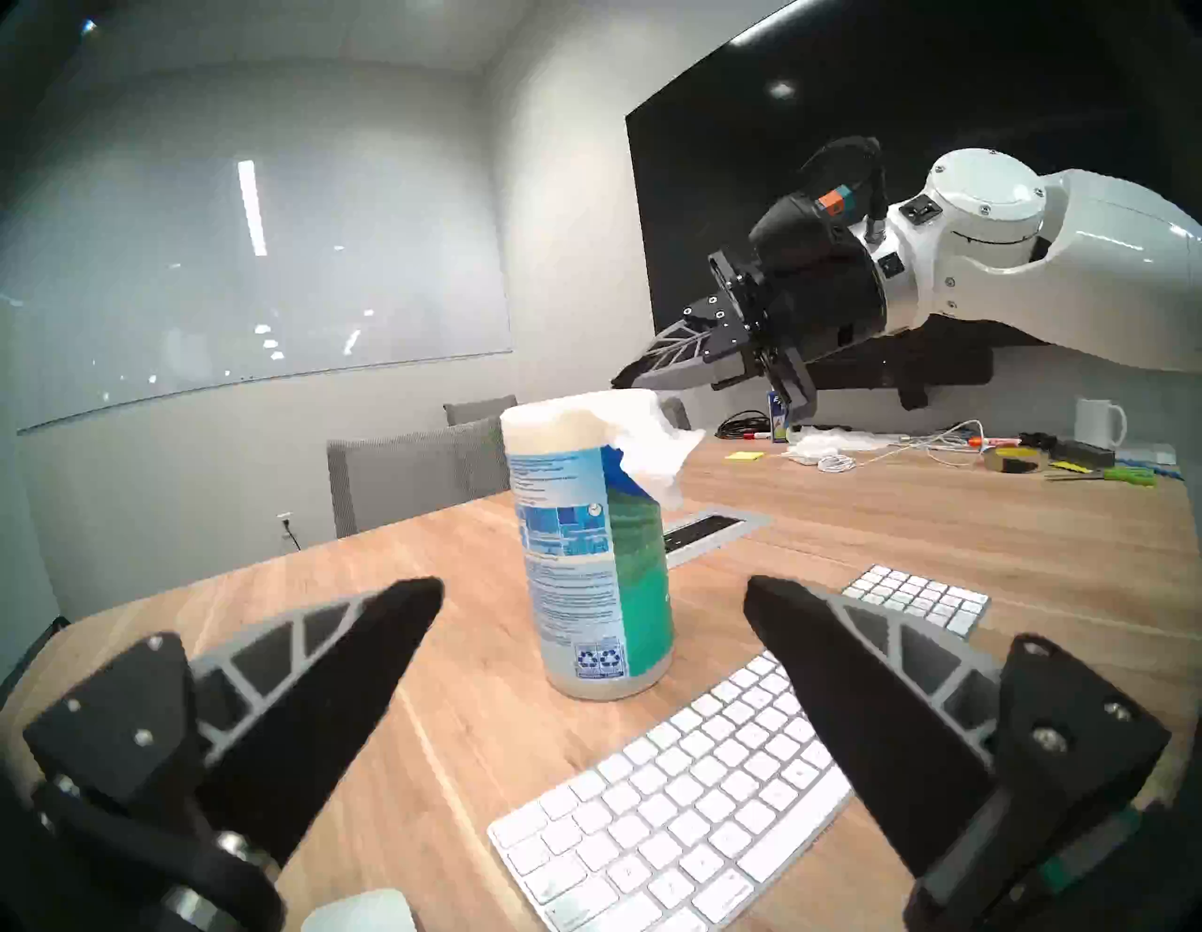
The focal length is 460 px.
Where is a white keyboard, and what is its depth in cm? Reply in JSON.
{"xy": [949, 606], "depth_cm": 34.9}
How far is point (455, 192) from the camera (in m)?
2.64
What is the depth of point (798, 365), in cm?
26.0
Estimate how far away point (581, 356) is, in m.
2.34
